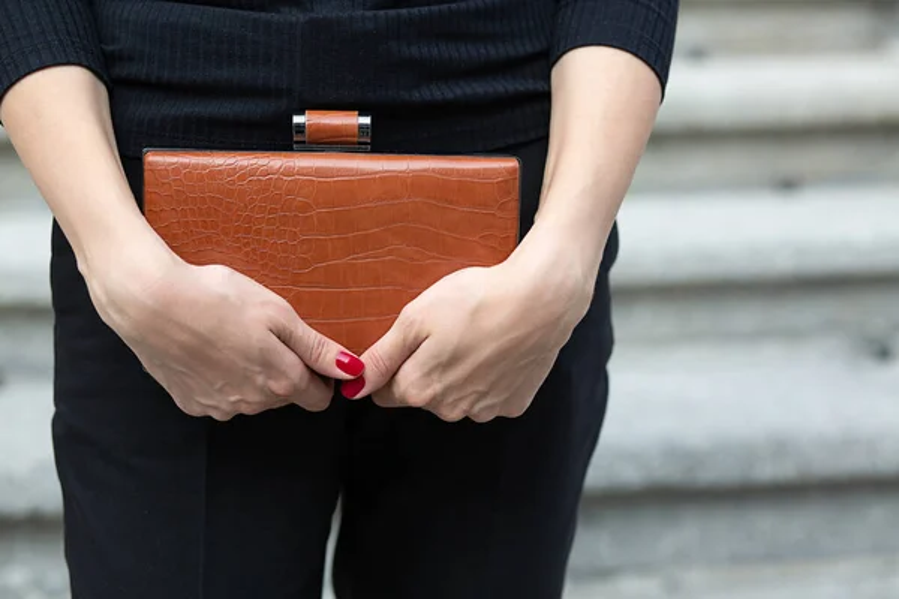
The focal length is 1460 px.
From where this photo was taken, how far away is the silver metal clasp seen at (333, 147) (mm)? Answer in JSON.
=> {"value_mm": 768}
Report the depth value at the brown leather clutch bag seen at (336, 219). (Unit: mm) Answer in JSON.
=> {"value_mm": 766}
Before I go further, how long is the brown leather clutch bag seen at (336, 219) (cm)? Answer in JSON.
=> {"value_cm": 19.6}
